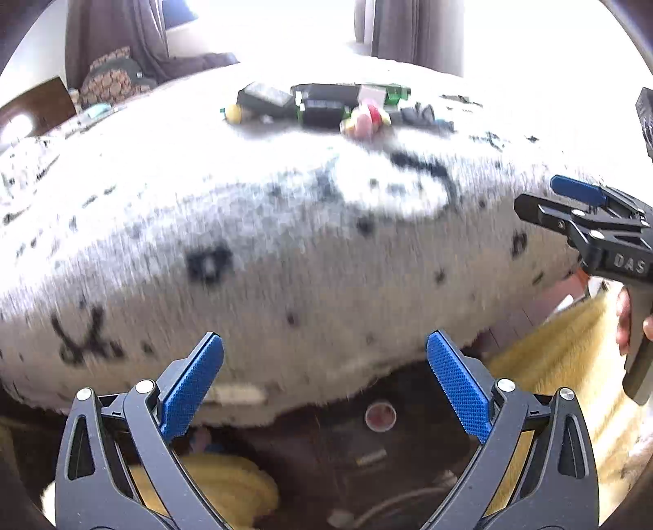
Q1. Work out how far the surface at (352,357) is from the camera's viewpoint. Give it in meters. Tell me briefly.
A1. The surface at (352,357) is at a depth of 0.19 meters.

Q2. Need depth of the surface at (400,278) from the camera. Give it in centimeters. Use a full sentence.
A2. The distance between the lens and the surface at (400,278) is 15 centimeters.

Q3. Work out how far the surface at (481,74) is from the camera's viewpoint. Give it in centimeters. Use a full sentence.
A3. The distance from the camera to the surface at (481,74) is 103 centimeters.

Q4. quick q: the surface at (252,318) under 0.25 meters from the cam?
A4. yes

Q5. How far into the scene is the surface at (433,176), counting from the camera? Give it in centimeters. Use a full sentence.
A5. The camera is separated from the surface at (433,176) by 17 centimeters.

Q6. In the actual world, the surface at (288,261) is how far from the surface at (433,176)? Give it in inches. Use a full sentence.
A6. In the real scene, the surface at (288,261) and the surface at (433,176) are separated by 5 inches, point to point.

